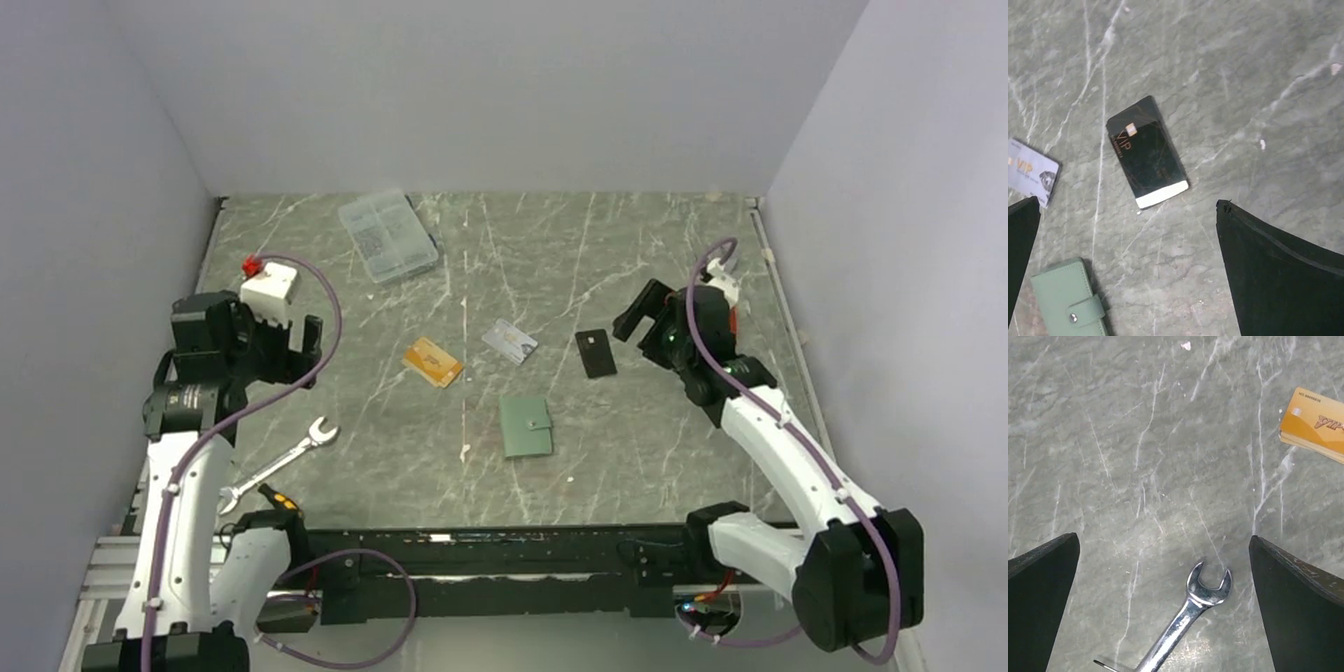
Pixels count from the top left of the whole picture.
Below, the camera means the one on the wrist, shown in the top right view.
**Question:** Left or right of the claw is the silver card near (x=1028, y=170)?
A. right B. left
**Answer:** B

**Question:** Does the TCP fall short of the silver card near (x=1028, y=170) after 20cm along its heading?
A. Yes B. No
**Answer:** B

